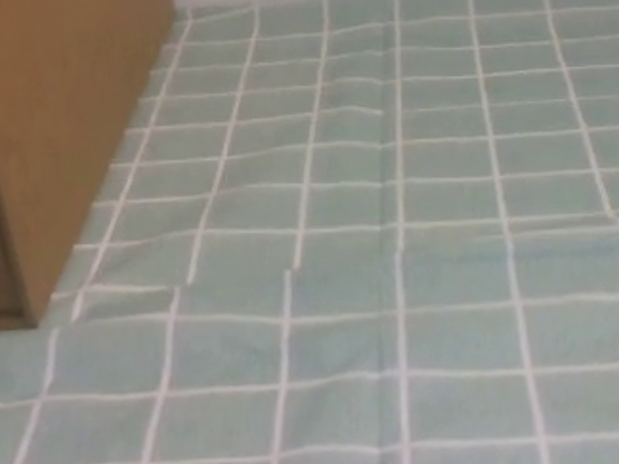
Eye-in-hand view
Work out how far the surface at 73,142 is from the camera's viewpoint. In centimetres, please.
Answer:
Roughly 55.0 centimetres
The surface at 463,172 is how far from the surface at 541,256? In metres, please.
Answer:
Roughly 0.083 metres
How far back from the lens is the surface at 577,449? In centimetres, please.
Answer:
Roughly 40.0 centimetres
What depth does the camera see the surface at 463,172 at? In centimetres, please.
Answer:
Roughly 56.7 centimetres
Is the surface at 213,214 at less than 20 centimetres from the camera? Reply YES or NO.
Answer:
NO
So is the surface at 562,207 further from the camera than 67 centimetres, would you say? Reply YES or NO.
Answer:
NO
